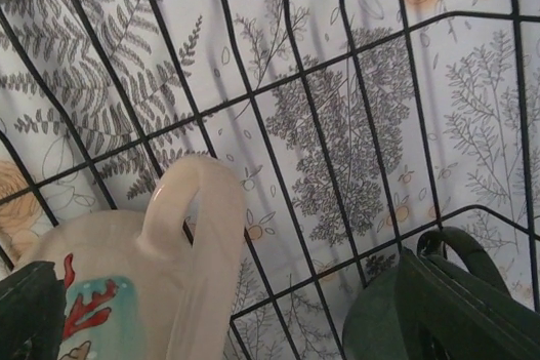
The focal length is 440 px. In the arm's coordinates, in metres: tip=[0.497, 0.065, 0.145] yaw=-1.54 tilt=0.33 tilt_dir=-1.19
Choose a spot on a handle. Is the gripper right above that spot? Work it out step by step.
Handle: pixel (184, 184)
Going straight down, the gripper lands at: (160, 111)
Error right in the image ≈ 0.003 m
Error up in the image ≈ -0.019 m
Image right, in the arm's axes = (cos(yaw), sin(yaw)) = (cos(-1.54), sin(-1.54)) = (0.031, -1.000)
Image up, in the arm's axes = (-sin(yaw), cos(yaw)) = (1.000, 0.031)
Move = error right × image right + error up × image up = 0.003 × (0.031, -1.000) + (-0.019) × (1.000, 0.031) = (-0.019, -0.004) m
Goal = tip + move = (0.497, 0.065) + (-0.019, -0.004) = (0.478, 0.061) m
Distance to move = √((-0.019)² + (-0.004)²) = 0.019 m
Lined up (within 0.02 m)? 0.019 < 0.02, so yes
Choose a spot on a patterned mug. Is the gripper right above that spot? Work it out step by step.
Patterned mug: pixel (151, 285)
Going straight down, the gripper lands at: (160, 111)
Error right in the image ≈ -0.016 m
Error up in the image ≈ -0.045 m
Image right, in the arm's axes = (cos(yaw), sin(yaw)) = (cos(-1.54), sin(-1.54)) = (0.031, -1.000)
Image up, in the arm's axes = (-sin(yaw), cos(yaw)) = (1.000, 0.031)
Move = error right × image right + error up × image up = -0.016 × (0.031, -1.000) + (-0.045) × (1.000, 0.031) = (-0.045, 0.015) m
Goal = tip + move = (0.497, 0.065) + (-0.045, 0.015) = (0.452, 0.080) m
Distance to move = √((-0.045)² + 0.015²) = 0.047 m
Lined up (within 0.02 m)? 0.047 ≥ 0.02, so no
